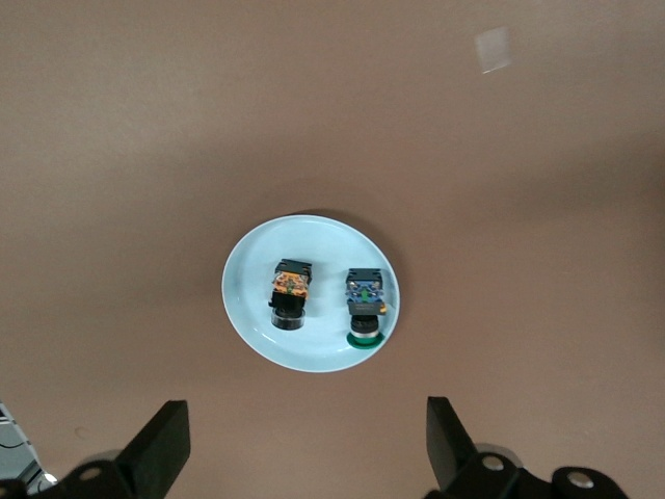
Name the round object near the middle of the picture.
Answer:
A light blue plate.
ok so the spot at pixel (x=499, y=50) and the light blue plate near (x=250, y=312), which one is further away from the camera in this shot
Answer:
The light blue plate near (x=250, y=312)
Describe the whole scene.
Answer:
A light blue round plate sits on a plain brown surface, holding two small switch-like components, one with an orange section and one with a blue section and a green end. Dark gripper fingers reach in from the bottom corners, and a small pale patch is visible on the surface at the upper right.
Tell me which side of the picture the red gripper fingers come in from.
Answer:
The fingers are black, not red; they come in from the bottom.
